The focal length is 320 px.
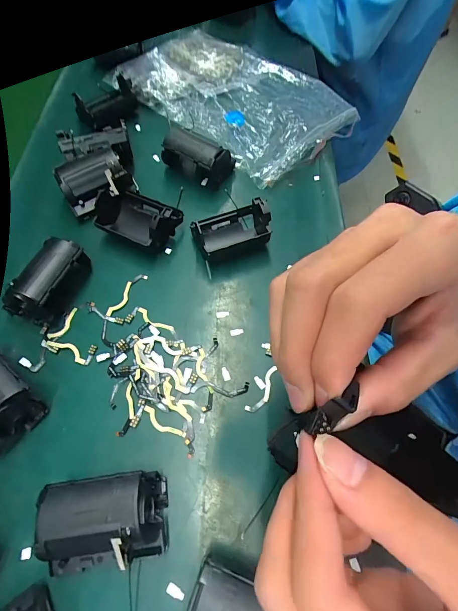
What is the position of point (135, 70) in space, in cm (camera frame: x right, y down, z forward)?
(-12.5, -31.5, 43.2)

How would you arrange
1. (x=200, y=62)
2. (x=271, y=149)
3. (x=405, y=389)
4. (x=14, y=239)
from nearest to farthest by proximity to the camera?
1. (x=405, y=389)
2. (x=14, y=239)
3. (x=271, y=149)
4. (x=200, y=62)

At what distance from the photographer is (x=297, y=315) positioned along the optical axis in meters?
0.13

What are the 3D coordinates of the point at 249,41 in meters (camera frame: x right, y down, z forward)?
(0.028, -0.359, 0.440)

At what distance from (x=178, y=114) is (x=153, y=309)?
26.2cm

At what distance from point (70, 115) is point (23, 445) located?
393 mm

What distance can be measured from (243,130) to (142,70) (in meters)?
0.17

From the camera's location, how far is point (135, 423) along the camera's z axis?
24.5 cm

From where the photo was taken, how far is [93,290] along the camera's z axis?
29.9 centimetres

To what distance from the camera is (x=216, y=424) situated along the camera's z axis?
246 mm

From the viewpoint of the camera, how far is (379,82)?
2.060 ft

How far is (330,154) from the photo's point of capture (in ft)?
1.24

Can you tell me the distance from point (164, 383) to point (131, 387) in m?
0.03

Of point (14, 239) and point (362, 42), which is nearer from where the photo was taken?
point (14, 239)

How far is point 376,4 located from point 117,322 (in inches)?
22.07

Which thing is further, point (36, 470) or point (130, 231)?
point (130, 231)

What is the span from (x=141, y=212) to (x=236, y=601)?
31.2 cm

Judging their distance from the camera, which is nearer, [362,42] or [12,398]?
[12,398]

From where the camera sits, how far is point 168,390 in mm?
257

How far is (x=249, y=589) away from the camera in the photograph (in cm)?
17.3

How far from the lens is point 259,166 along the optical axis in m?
0.35

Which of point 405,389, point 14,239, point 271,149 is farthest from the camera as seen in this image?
point 271,149

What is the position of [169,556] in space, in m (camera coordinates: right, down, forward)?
(-0.038, 0.163, 0.210)
